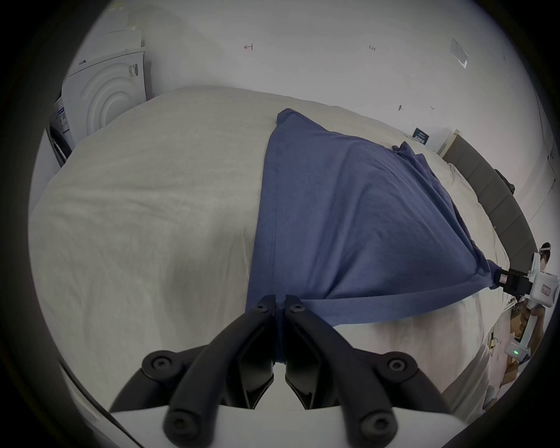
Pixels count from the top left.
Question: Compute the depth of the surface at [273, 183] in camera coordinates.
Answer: about 22.1 cm

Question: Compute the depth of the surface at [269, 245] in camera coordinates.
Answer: about 17.0 cm

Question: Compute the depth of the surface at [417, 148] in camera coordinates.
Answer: about 69.5 cm

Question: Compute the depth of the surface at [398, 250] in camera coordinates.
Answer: about 19.2 cm

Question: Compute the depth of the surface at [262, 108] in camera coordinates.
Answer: about 43.5 cm

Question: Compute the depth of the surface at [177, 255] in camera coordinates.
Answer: about 14.6 cm

